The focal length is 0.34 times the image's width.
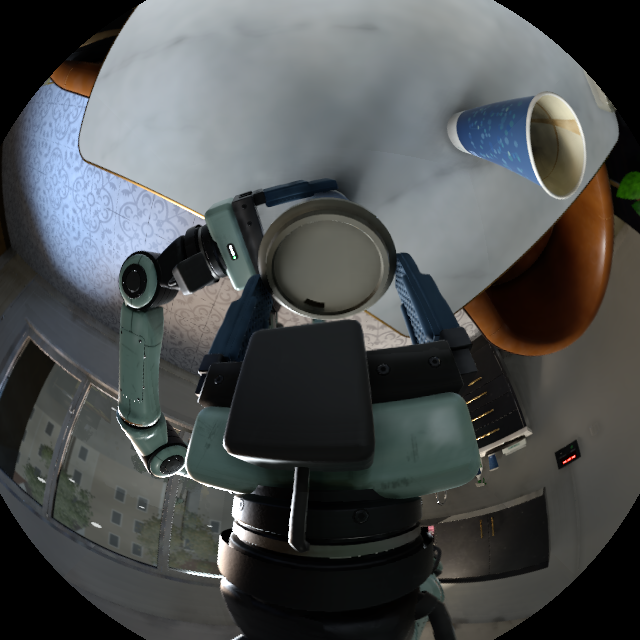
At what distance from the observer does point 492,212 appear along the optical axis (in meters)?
0.23

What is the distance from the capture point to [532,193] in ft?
0.62

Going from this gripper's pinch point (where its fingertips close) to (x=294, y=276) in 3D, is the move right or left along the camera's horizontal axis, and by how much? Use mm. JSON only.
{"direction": "left", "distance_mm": 24}

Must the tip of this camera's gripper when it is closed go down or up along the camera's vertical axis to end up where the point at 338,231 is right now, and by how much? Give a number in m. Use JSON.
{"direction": "up", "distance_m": 0.021}

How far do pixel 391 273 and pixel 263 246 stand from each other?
3.37 inches

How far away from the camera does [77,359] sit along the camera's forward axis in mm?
1198

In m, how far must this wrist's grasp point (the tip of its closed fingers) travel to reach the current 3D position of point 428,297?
0.07

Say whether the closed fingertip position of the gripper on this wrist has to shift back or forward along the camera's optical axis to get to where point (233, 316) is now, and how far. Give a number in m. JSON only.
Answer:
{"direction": "back", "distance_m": 0.034}

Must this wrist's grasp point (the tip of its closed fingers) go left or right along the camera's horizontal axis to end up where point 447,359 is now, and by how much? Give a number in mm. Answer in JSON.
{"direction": "right", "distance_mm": 36}

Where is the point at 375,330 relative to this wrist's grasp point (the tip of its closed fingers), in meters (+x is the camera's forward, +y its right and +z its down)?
(1.344, 0.381, 0.103)

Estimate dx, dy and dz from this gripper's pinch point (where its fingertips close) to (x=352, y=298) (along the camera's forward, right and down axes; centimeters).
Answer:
(-0.2, 1.6, 1.5)

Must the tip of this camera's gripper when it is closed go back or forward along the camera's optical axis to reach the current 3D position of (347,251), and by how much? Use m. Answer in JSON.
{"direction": "back", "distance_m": 0.027}

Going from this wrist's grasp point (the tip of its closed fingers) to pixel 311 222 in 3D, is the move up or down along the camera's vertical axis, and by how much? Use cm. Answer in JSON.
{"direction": "up", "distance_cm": 2.5}

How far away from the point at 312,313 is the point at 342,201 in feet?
0.27

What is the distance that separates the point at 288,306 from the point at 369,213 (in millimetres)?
84

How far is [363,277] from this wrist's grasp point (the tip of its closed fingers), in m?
0.03

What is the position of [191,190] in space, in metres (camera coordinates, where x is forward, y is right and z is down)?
(0.229, -0.177, -0.179)

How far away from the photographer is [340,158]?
8.27 inches

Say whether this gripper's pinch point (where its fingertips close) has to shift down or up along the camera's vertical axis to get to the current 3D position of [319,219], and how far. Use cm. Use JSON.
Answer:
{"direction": "up", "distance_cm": 2.5}

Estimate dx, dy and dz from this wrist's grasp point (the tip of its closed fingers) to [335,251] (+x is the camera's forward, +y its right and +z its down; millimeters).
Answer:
(-27, 2, -12)
